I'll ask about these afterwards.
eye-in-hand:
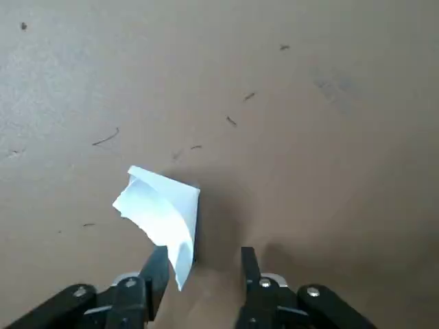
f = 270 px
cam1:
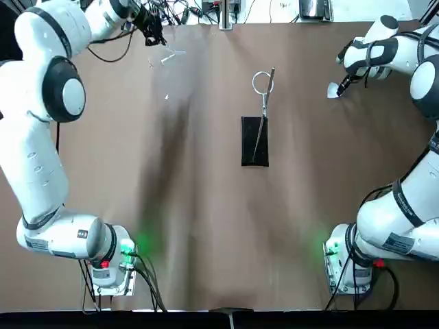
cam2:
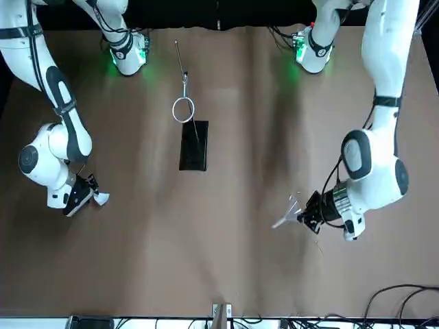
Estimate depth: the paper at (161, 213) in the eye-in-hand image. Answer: 0.169 m
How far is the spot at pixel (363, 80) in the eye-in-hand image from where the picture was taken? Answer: 0.165 m
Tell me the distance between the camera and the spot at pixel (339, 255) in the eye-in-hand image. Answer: 0.175 m
